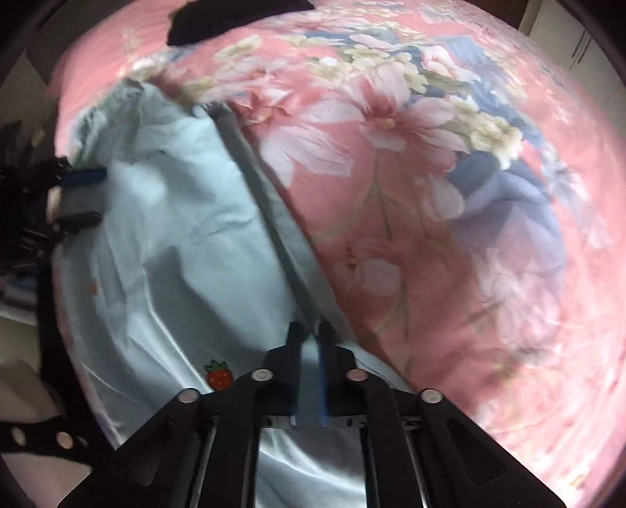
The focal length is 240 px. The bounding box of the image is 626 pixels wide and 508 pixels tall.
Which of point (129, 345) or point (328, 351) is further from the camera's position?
point (129, 345)

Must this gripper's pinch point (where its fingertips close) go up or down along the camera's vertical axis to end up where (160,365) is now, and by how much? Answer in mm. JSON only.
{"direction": "down", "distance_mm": 25}

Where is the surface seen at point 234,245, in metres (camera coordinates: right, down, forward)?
(-0.046, -0.013, 0.140)

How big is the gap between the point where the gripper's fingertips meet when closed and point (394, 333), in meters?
0.051

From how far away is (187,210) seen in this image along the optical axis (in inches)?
5.76

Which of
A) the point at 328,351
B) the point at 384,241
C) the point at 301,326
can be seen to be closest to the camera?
the point at 328,351

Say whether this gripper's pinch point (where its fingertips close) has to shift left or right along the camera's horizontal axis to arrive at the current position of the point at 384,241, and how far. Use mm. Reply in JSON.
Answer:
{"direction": "right", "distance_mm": 46}

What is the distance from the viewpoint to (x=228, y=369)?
117 millimetres

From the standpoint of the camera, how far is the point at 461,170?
0.157 m

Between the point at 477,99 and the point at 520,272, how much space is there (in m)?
0.198

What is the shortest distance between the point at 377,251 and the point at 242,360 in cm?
10.4

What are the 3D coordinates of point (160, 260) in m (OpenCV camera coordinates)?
(-0.098, -0.004, 0.135)

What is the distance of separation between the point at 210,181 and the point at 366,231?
0.374 feet

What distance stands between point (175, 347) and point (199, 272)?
47 mm

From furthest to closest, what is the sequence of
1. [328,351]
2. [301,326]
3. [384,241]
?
[384,241], [301,326], [328,351]

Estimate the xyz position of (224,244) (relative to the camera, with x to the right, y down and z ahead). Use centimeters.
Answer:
(-5.3, -1.4, 14.1)

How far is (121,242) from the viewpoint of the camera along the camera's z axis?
14.2 cm

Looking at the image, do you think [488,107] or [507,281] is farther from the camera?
[488,107]

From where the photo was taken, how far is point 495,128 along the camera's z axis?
16.3 cm

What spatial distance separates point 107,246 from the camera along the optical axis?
0.138m

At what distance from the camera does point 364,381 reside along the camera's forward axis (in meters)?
0.074

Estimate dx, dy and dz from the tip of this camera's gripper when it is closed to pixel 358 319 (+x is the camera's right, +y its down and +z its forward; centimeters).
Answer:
(2.7, -0.5, 1.1)

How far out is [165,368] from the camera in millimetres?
120

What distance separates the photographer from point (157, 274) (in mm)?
131

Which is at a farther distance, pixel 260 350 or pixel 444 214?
pixel 444 214

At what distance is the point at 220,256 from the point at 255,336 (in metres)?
0.052

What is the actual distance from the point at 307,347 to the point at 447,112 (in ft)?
0.774
